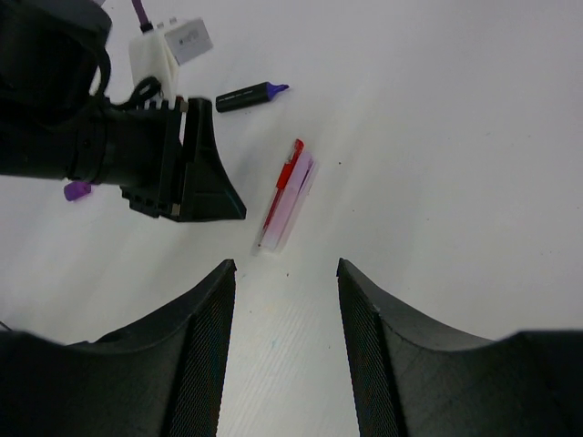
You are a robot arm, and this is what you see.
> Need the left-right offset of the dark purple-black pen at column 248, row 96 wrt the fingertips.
Left by 4.9 centimetres.
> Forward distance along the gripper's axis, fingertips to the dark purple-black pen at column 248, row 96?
About 33.3 centimetres.
